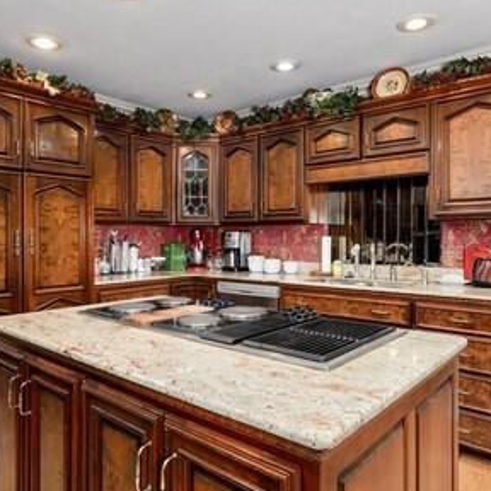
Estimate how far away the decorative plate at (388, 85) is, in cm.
316.0
